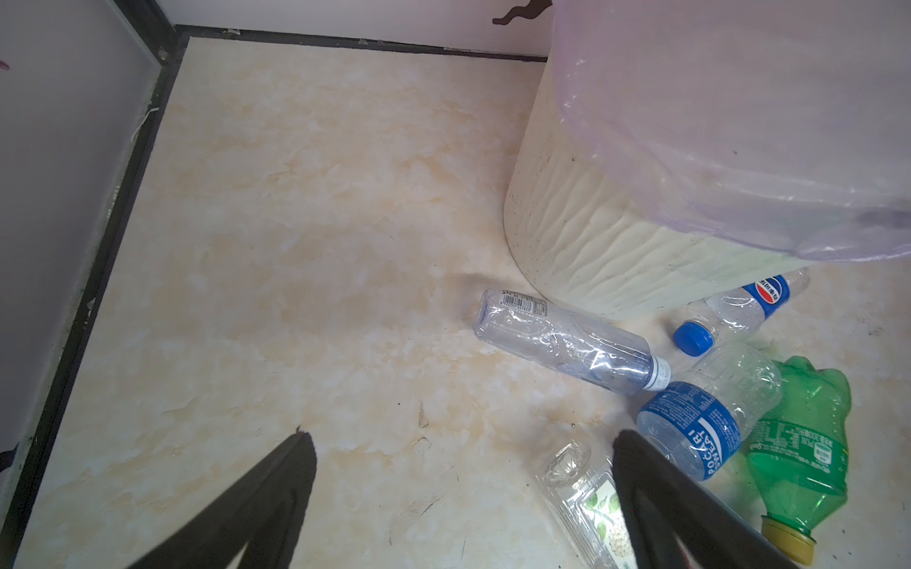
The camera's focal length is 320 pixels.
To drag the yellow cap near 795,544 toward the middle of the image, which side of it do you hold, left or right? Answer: Left
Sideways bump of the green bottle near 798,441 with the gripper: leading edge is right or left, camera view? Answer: Right
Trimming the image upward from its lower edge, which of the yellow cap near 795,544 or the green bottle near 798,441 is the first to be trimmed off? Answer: The yellow cap
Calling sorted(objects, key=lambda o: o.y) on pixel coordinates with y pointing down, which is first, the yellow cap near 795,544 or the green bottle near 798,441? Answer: The green bottle
